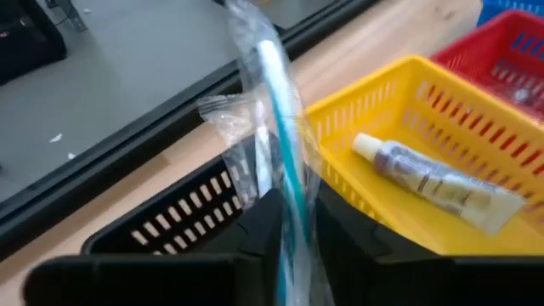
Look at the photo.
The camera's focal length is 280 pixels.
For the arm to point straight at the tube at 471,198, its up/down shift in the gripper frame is 2.5 cm down.
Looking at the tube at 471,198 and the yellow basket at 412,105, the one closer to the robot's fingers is the tube.
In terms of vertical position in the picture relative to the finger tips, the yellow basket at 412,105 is further up.
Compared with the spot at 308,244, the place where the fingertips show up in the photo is higher.
